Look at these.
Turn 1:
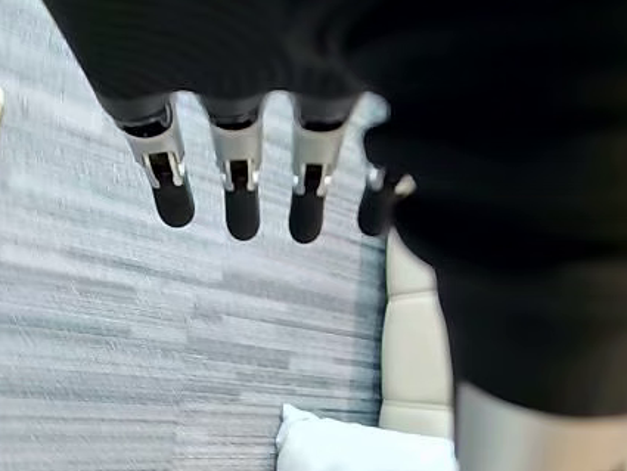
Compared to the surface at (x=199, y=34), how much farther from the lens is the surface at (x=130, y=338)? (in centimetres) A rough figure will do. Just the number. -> 53
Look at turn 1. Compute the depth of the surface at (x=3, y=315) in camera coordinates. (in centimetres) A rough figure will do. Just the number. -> 54
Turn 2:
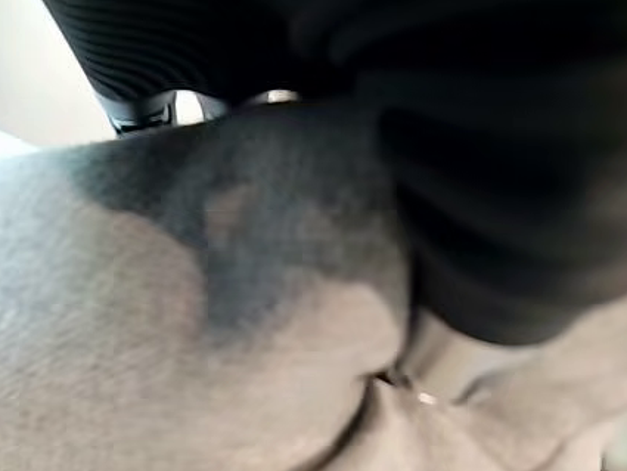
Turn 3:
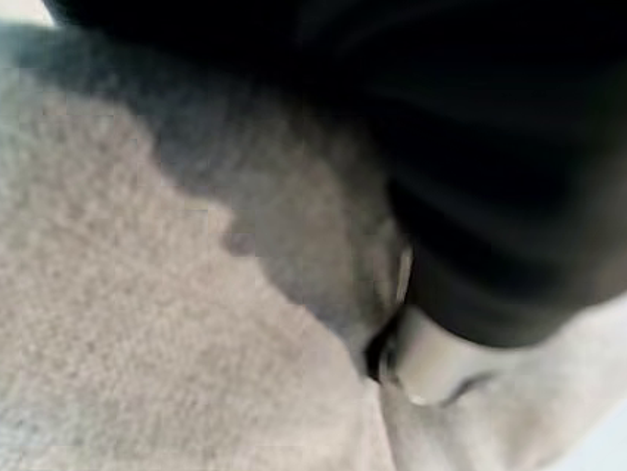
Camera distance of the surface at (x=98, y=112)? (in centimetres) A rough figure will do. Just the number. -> 8
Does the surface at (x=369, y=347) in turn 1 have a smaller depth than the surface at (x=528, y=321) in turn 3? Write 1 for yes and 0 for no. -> 0
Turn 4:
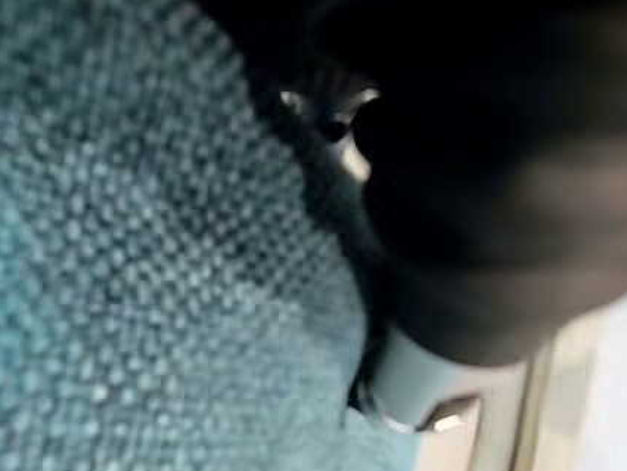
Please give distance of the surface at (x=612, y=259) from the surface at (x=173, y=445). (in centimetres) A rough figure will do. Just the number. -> 7
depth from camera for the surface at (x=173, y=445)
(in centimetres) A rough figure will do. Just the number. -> 7
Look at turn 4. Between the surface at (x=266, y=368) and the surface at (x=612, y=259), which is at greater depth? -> surface at (x=266, y=368)
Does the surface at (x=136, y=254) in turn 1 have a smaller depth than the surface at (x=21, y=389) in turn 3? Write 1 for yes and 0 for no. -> 0
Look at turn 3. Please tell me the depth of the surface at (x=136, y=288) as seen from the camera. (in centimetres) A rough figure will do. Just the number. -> 8
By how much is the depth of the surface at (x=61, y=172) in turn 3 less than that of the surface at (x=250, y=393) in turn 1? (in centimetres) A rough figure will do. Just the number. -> 62
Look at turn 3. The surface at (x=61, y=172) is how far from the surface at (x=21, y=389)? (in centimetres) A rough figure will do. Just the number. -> 4
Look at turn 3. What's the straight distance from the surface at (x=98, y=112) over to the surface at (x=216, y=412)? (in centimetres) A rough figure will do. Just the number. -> 5
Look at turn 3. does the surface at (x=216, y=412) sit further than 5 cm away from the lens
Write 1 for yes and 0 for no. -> 1
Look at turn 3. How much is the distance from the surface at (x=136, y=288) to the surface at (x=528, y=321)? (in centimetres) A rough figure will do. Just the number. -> 7
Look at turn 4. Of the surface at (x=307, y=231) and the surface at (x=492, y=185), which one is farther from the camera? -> surface at (x=307, y=231)
